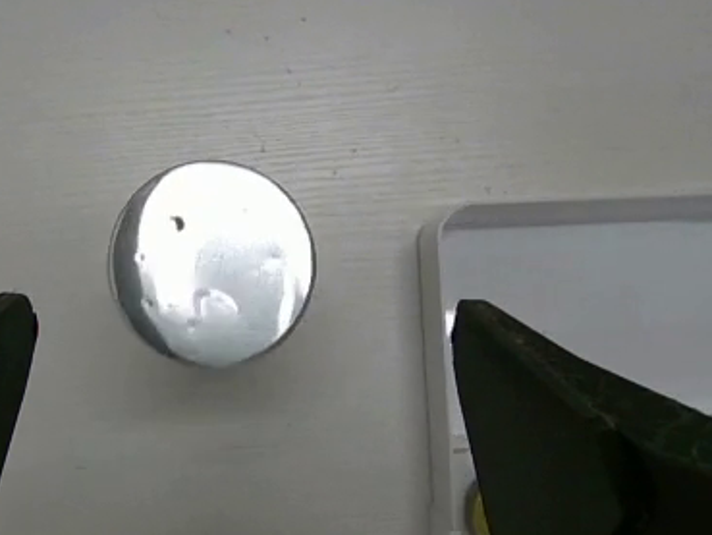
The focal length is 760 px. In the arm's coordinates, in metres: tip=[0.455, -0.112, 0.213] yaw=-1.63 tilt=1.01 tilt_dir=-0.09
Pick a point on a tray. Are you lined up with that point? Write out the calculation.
Tray: at (680, 294)
Going straight down, the gripper lands at: (236, 316)
Offset right in the image ≈ 0.209 m
Offset up in the image ≈ 0.011 m
Image right, in the arm's axes = (cos(yaw), sin(yaw)) = (cos(-1.63), sin(-1.63)) = (-0.059, -0.998)
Image up, in the arm's axes = (-sin(yaw), cos(yaw)) = (0.998, -0.059)
Move = offset right × image right + offset up × image up = 0.209 × (-0.059, -0.998) + 0.011 × (0.998, -0.059) = (-0.001, -0.209) m
Target = tip + move = (0.455, -0.112) + (-0.001, -0.209) = (0.454, -0.321) m
Distance to move = √((-0.001)² + (-0.209)²) = 0.209 m
Lined up (within 0.02 m)? 0.209 ≥ 0.02, so no
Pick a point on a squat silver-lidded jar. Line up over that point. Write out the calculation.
Squat silver-lidded jar: at (213, 246)
Going straight down, the gripper lands at: (236, 316)
Offset right in the image ≈ -0.007 m
Offset up in the image ≈ 0.020 m
Image right, in the arm's axes = (cos(yaw), sin(yaw)) = (cos(-1.63), sin(-1.63)) = (-0.059, -0.998)
Image up, in the arm's axes = (-sin(yaw), cos(yaw)) = (0.998, -0.059)
Move = offset right × image right + offset up × image up = -0.007 × (-0.059, -0.998) + 0.020 × (0.998, -0.059) = (0.020, 0.006) m
Target = tip + move = (0.455, -0.112) + (0.020, 0.006) = (0.475, -0.106) m
Distance to move = √(0.020² + 0.006²) = 0.021 m
Lined up before the move (within 0.02 m)? 0.021 ≥ 0.02, so no
